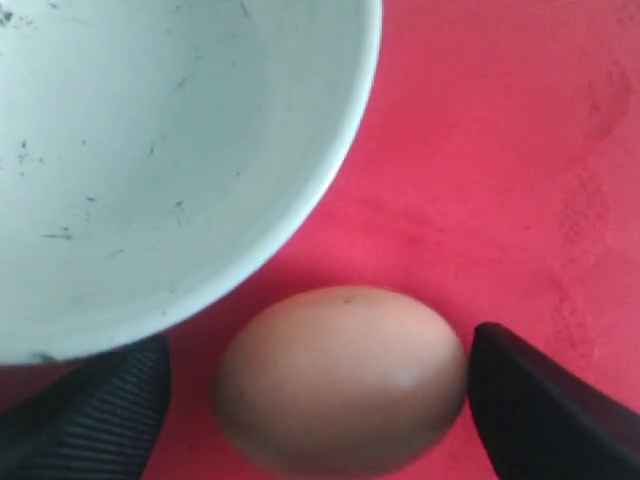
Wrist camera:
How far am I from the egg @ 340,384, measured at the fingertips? About 2.3 centimeters from the egg @ 340,384.
